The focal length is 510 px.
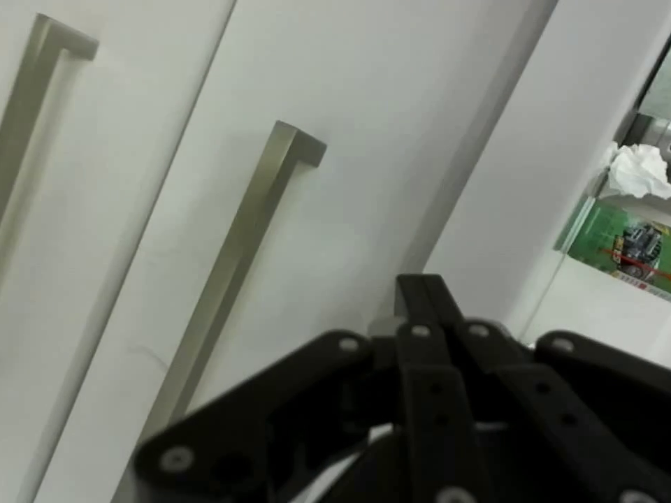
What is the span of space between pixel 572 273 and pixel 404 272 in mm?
599

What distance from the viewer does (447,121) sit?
0.227 metres

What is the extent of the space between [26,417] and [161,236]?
0.554 feet

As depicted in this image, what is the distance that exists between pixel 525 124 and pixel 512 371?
122 millimetres

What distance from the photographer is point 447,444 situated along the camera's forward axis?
8.2cm

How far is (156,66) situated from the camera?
303mm

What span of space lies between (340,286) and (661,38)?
0.522ft

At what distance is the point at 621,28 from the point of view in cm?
18.6

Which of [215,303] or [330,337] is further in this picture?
[215,303]

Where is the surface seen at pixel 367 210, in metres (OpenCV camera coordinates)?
(0.015, -0.019, 0.243)

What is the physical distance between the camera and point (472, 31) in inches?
8.81

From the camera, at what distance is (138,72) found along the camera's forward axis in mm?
308

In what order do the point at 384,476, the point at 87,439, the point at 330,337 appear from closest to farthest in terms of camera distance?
1. the point at 384,476
2. the point at 330,337
3. the point at 87,439

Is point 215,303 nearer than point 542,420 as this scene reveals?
No

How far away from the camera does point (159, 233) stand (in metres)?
0.291

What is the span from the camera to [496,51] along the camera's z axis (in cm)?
21.8

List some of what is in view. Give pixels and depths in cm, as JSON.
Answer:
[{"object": "topmost drawer", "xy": [359, 216], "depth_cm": 24.4}]

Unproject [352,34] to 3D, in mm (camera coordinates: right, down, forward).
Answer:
(8, -106, 250)
